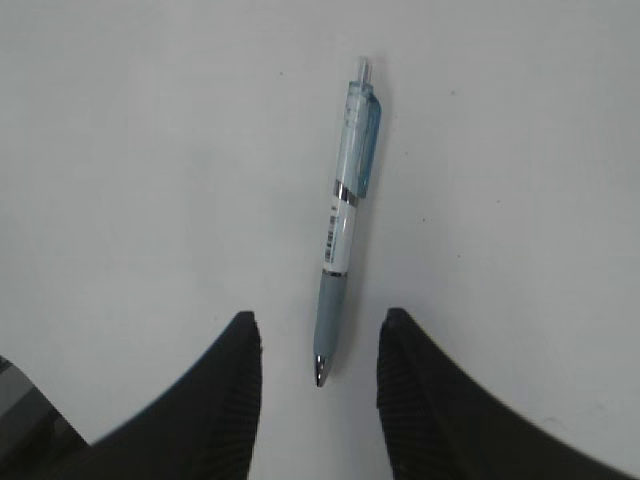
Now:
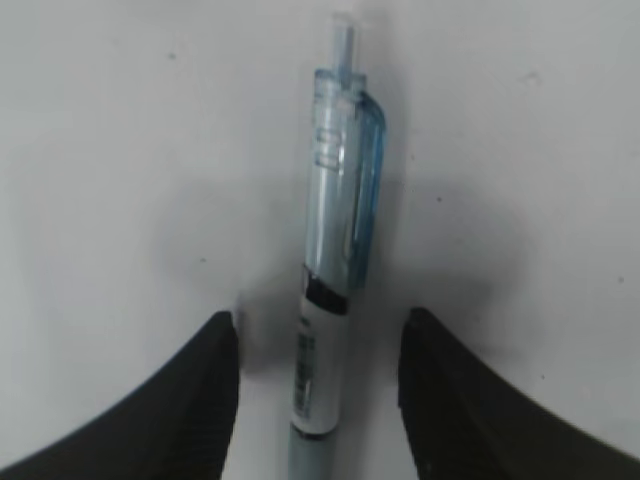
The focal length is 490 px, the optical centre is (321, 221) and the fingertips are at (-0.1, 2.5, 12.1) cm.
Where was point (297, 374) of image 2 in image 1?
[327, 238]
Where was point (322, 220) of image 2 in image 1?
[347, 152]
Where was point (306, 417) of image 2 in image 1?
[331, 262]
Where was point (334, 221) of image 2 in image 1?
[353, 153]
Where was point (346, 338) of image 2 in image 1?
[355, 221]
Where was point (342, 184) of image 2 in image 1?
[358, 136]
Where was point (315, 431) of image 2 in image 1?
[336, 270]
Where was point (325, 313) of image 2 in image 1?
[345, 203]
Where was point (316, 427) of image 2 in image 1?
[337, 268]
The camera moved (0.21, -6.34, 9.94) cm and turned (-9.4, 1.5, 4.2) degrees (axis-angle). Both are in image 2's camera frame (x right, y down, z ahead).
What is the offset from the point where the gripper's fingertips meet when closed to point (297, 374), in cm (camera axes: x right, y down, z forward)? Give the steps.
Match in image 1: (327, 238)
Lens distortion: small
Without the rotation = (327, 238) rotated by (9.4, -1.5, -4.2) degrees = (312, 157)
Shift in y = 157 - 374 = -217 px
Pixels from centre = 157 - 221 = -64 px
Depth = (focal length * move down - pixels from centre * move ahead) / shift = (490 * (-6.34) - (-64) * 9.94) / (-217) = (-3106.6 - (-636.16)) / (-217) = -2470.44 / (-217) = 11.4 cm
Right of the camera = (x - centre x) * depth / focal length = (297 - 321) * 11.4 / 490 = -0.6 cm
Down from the camera = (y - centre y) * depth / focal length = (374 - 221) * 11.4 / 490 = 3.6 cm
Offset = (right, down, depth) - fingertips = (-0.6, 3.6, 11.4) - (-0.1, 2.5, 12.1) = (-0.5, 1.1, -0.7) cm
Between the fingers? yes
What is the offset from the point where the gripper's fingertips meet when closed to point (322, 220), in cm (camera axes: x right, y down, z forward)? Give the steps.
Match in image 1: (347, 152)
Lens distortion: small
Without the rotation = (347, 152) rotated by (9.4, -1.5, -4.2) degrees = (327, 66)
Shift in y = 66 - 220 = -154 px
Pixels from centre = 66 - 221 = -155 px
Depth = (focal length * move down - pixels from centre * move ahead) / shift = (490 * (-6.34) - (-155) * 9.94) / (-154) = (-3106.6 - (-1540.7)) / (-154) = -1565.9 / (-154) = 10.2 cm
Right of the camera = (x - centre x) * depth / focal length = (322 - 321) * 10.2 / 490 = 0.0 cm
Down from the camera = (y - centre y) * depth / focal length = (220 - 221) * 10.2 / 490 = 0.0 cm
Offset = (right, down, depth) - fingertips = (0.0, 0.0, 10.2) - (-0.1, 2.5, 12.1) = (0.1, -2.5, -1.9) cm
Between the fingers? no
